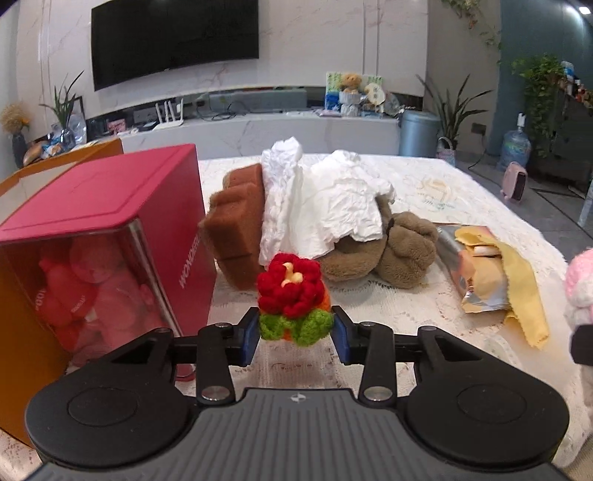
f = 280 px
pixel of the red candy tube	No red candy tube visible
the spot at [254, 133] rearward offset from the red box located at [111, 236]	1368 millimetres
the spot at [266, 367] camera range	160 millimetres
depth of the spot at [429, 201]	345 millimetres
